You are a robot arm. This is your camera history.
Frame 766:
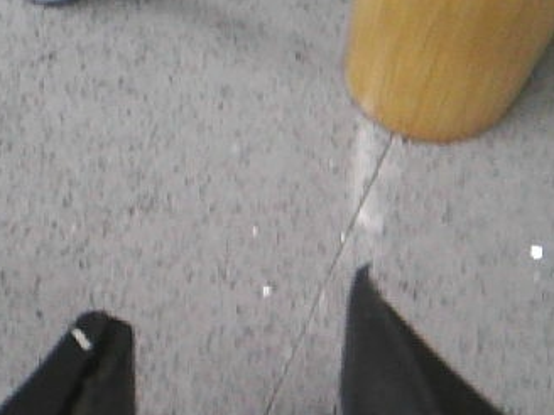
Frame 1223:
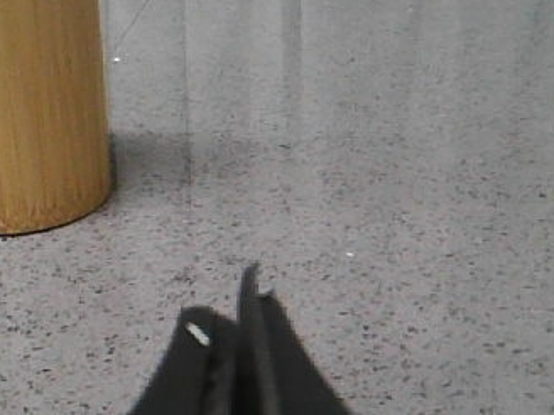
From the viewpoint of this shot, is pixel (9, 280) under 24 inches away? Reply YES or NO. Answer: YES.
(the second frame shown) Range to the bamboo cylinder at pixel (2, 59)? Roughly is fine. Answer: 12 inches.
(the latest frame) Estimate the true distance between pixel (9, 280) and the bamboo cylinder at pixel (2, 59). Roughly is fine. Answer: 3 inches.
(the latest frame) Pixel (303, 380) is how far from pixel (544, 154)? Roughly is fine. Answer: 14 inches.
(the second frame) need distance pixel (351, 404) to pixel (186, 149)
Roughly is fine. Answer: 8 inches.
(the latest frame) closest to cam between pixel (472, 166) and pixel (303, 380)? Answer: Pixel (303, 380).
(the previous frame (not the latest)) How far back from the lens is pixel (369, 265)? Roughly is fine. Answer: 14 inches.
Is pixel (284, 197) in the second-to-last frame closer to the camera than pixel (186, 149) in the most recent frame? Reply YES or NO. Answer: YES.
